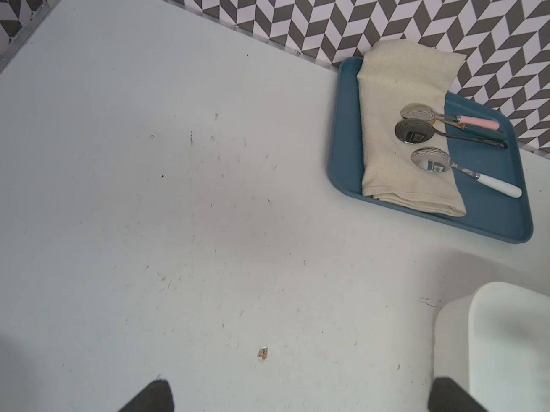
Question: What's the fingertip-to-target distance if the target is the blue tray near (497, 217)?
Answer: around 448 mm

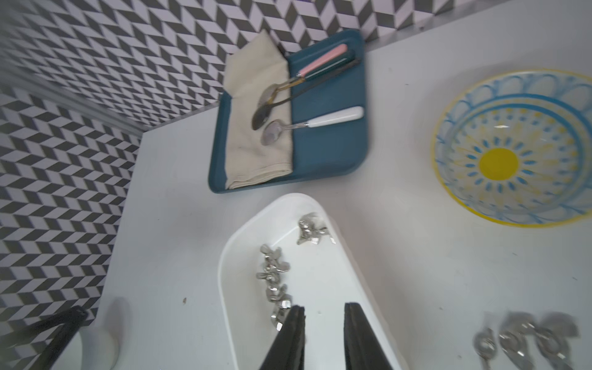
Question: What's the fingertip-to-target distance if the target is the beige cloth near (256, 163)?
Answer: around 253 mm

